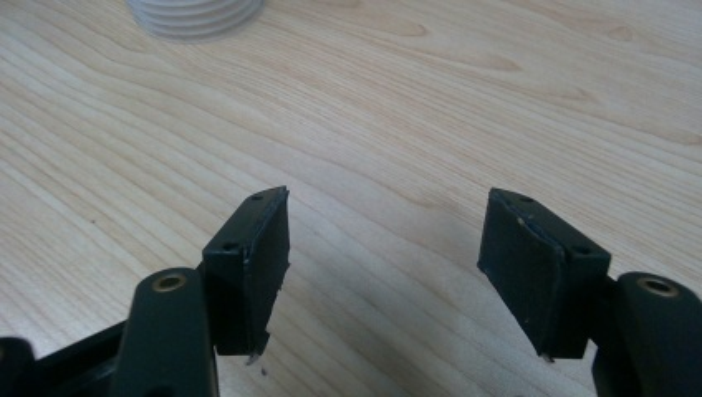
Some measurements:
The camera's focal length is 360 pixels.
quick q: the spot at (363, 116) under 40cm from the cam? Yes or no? yes
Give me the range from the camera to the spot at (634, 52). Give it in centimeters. Estimated at 18.6cm.
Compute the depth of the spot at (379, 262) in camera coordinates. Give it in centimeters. Its depth is about 12.5cm.
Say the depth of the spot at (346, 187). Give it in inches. Maybe 5.5in.
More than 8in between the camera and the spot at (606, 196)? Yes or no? no
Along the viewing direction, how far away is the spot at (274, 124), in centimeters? It's about 15.5cm away.
